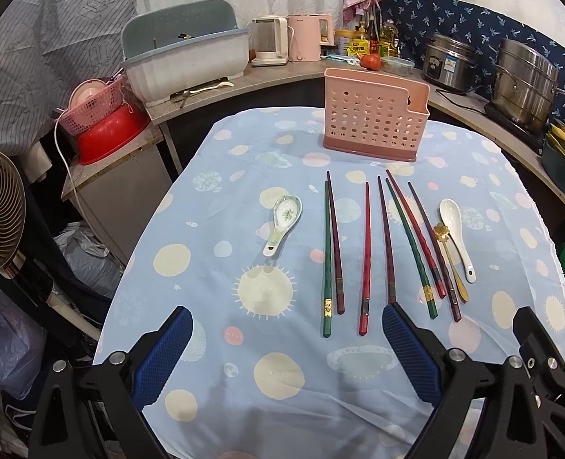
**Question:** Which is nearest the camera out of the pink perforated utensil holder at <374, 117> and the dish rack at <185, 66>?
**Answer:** The pink perforated utensil holder

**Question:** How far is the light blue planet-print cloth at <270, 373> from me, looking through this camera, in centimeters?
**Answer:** 19.8 cm

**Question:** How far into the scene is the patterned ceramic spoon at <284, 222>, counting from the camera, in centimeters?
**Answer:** 32.2 cm

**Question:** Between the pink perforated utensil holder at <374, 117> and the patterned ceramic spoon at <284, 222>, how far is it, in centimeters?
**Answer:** 24.0 cm

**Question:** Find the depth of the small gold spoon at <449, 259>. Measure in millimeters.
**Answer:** 264 mm

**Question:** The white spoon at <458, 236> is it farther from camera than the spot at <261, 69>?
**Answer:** No

